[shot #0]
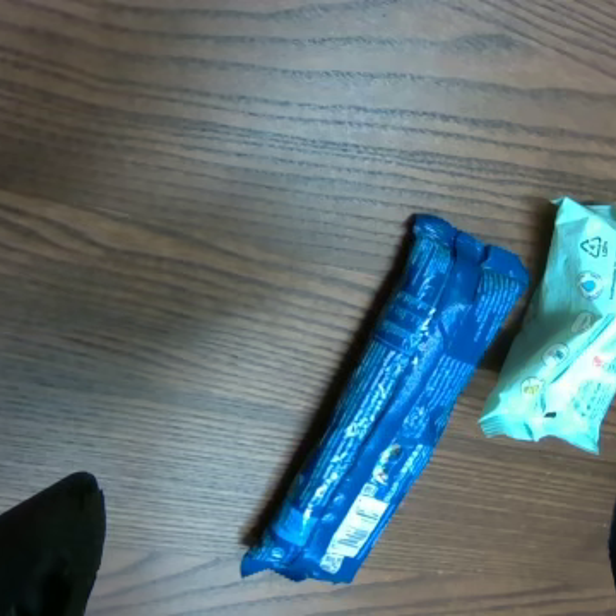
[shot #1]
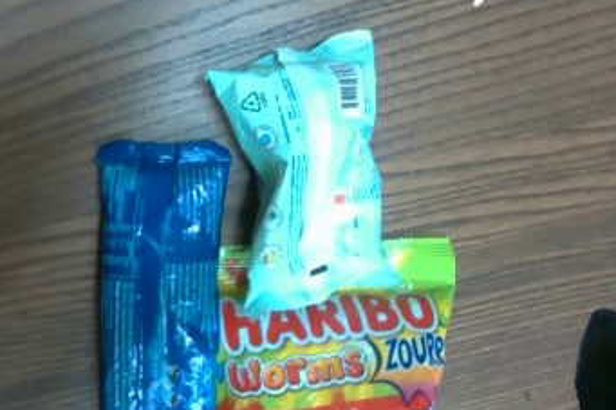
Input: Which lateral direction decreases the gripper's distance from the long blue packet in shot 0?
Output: right
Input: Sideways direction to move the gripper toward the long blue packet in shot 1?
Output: left
